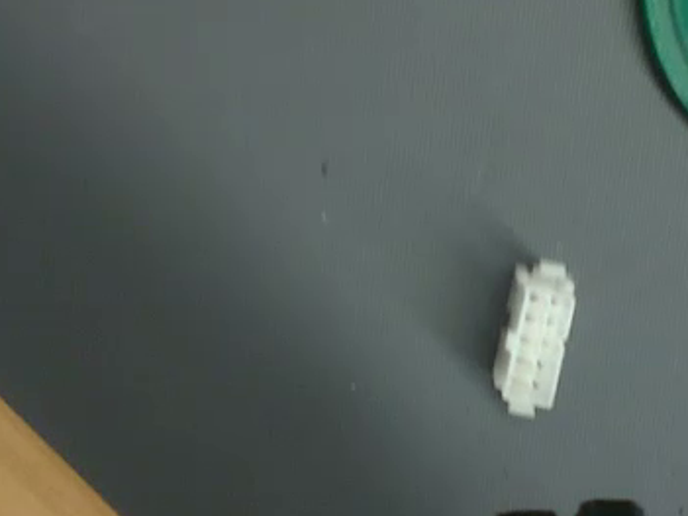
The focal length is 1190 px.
the white terminal overall length ... 3.1 centimetres
the white terminal physical width ... 1.3 centimetres
depth at the white terminal ... 22.9 centimetres
